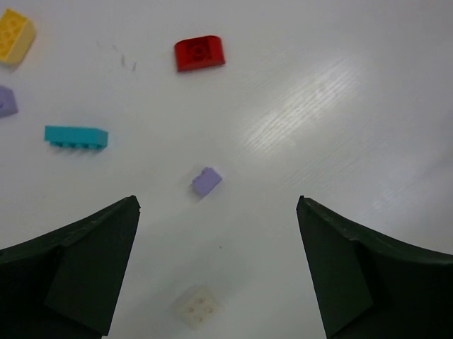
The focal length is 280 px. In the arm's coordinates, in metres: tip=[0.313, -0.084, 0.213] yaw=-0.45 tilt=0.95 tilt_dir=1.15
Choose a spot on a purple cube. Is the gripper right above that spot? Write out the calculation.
Purple cube: at (205, 181)
Where the gripper would land: (231, 197)
Error right in the image: about -0.029 m
Error up in the image: about 0.021 m
Image right, in the arm's axes = (cos(yaw), sin(yaw)) = (cos(-0.45), sin(-0.45)) = (0.900, -0.435)
Image up, in the arm's axes = (-sin(yaw), cos(yaw)) = (0.435, 0.900)
Move = error right * image right + error up * image up = -0.029 * (0.900, -0.435) + 0.021 * (0.435, 0.900) = (-0.017, 0.032) m
New position = tip + move = (0.313, -0.084) + (-0.017, 0.032) = (0.296, -0.052) m
Distance to move = sqrt((-0.017)^2 + 0.032^2) = 0.036 m
Lined up (within 0.02 m)? 0.036 >= 0.02, so no
